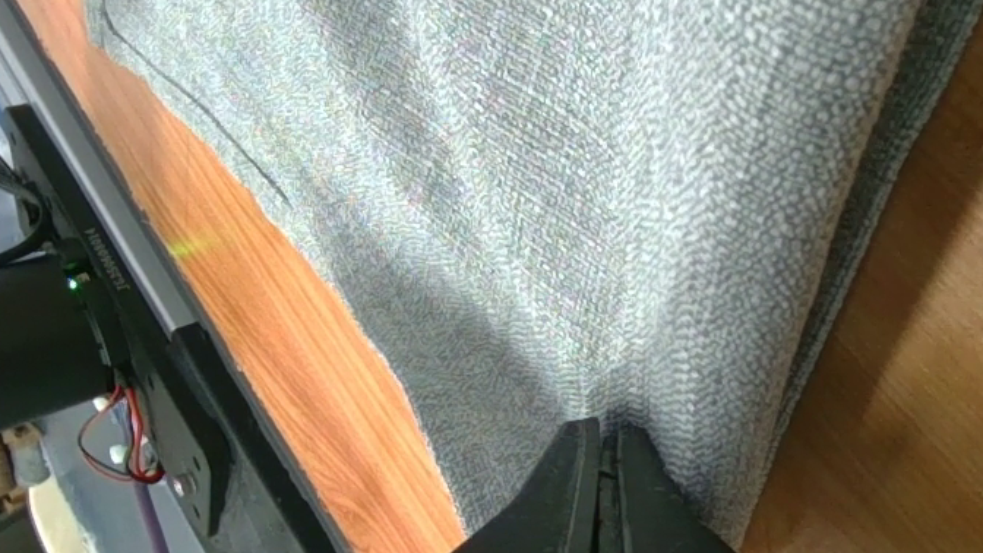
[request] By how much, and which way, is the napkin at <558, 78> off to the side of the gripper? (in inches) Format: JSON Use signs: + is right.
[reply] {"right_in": -0.2}
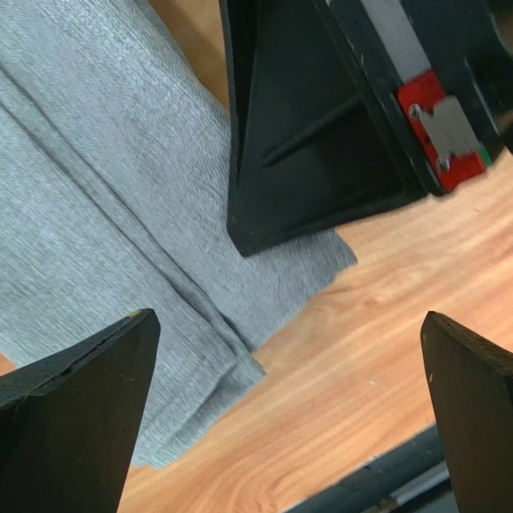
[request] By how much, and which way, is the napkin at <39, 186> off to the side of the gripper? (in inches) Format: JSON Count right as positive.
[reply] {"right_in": -4.2}
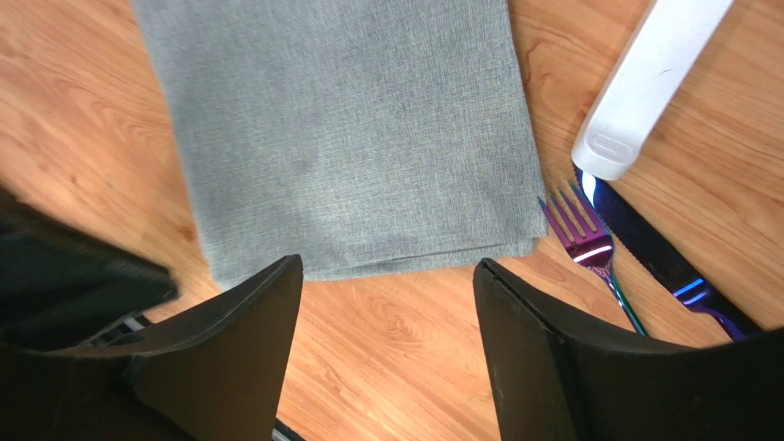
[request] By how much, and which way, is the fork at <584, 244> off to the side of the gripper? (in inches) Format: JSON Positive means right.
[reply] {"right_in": 4.8}
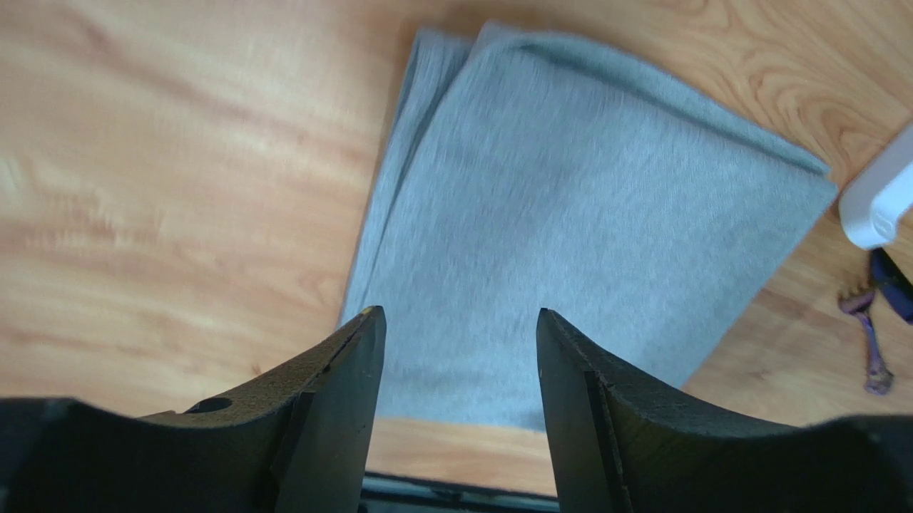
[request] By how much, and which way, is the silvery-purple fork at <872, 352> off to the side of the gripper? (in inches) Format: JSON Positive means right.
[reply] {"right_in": 13.4}
